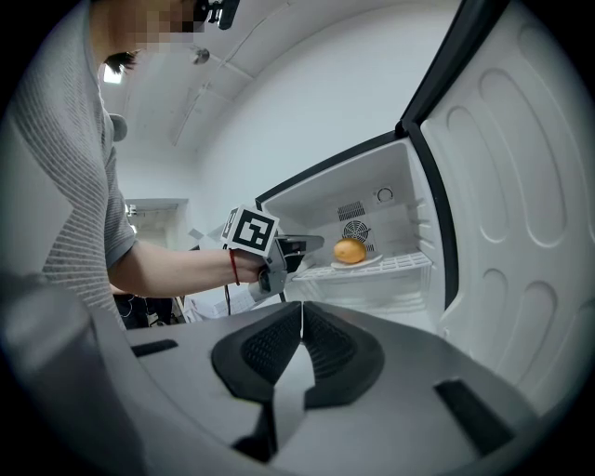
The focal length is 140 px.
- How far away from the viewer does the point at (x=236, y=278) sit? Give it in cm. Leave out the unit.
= 21.6
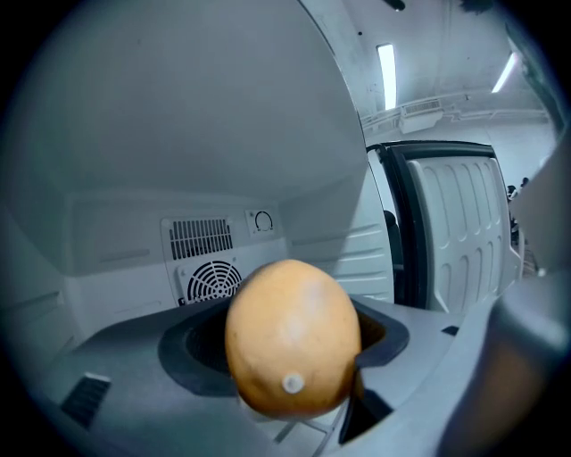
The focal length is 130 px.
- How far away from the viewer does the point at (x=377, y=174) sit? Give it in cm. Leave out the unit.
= 20.2
